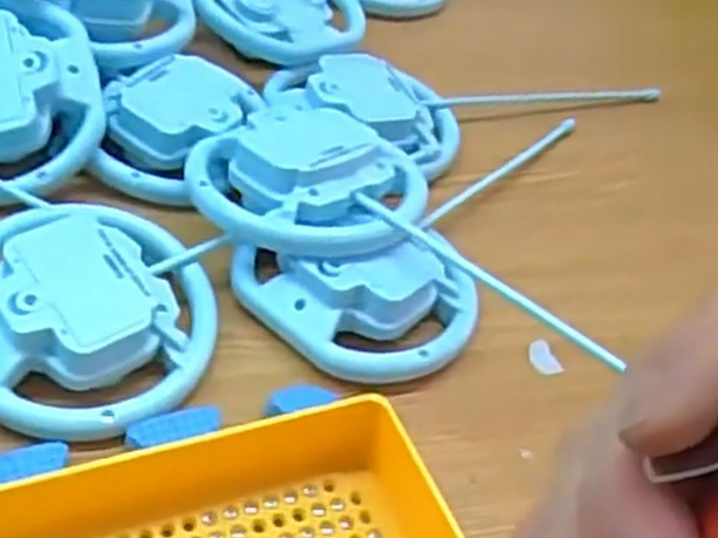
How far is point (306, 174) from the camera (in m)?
0.374
